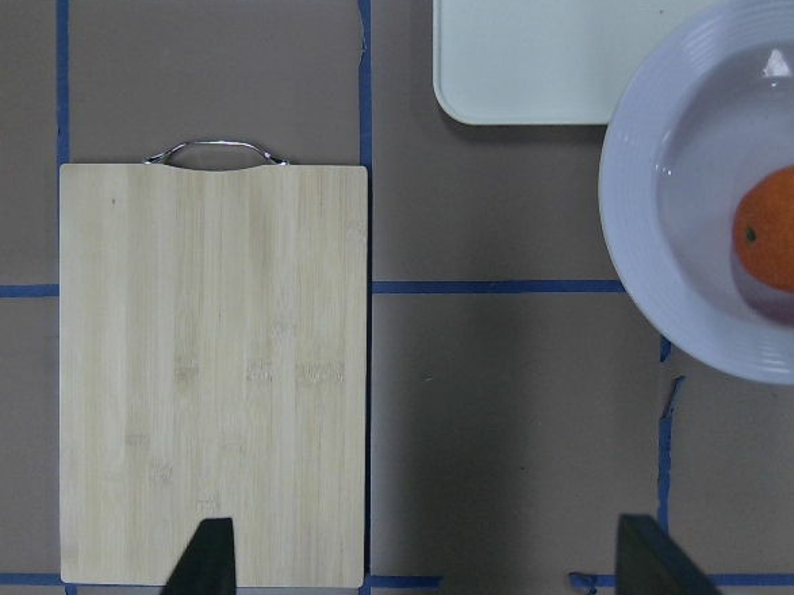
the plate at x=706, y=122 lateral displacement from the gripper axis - 18.8 centimetres to the right
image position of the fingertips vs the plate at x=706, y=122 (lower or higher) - lower
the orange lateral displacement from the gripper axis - 21.3 centimetres to the right
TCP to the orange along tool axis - 21.2 centimetres
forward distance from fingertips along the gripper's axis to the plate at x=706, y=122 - 23.7 centimetres
